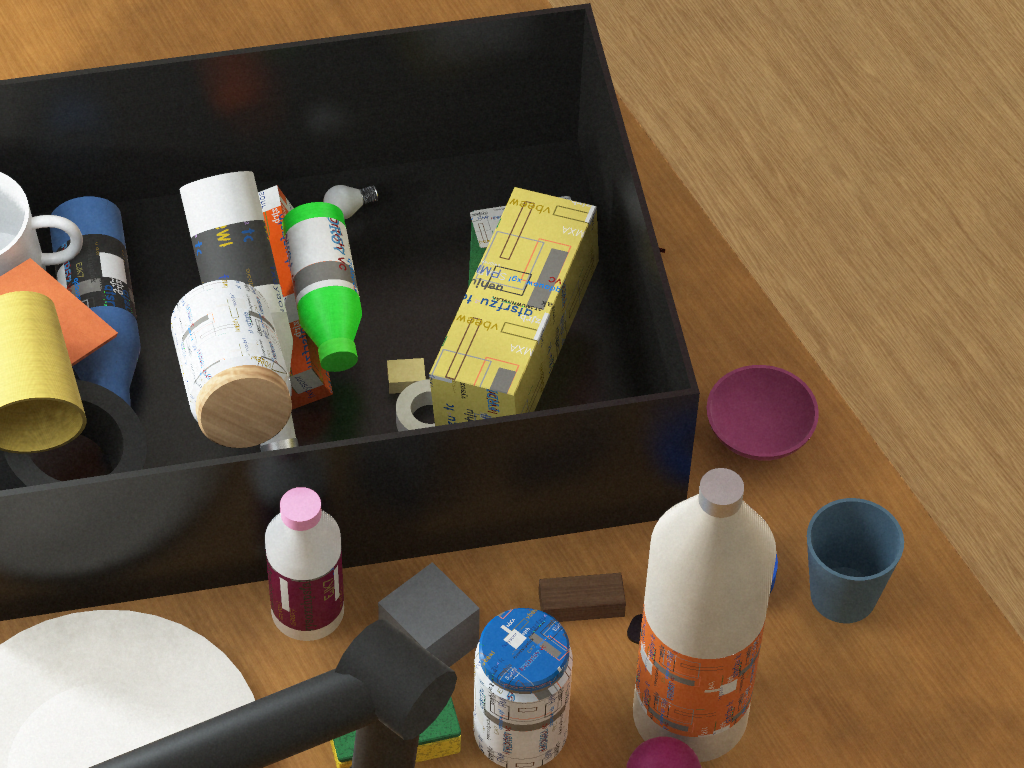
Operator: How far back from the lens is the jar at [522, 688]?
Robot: The camera is 213cm from the jar at [522, 688].
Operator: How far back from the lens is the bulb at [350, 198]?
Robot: The camera is 251cm from the bulb at [350, 198].
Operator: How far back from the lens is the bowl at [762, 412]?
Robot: The camera is 242cm from the bowl at [762, 412].
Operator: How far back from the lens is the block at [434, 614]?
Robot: The camera is 225cm from the block at [434, 614].
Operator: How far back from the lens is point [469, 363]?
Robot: The camera is 230cm from point [469, 363].
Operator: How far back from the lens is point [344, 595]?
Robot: The camera is 232cm from point [344, 595].
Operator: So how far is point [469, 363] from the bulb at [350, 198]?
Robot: Roughly 28cm in a straight line.
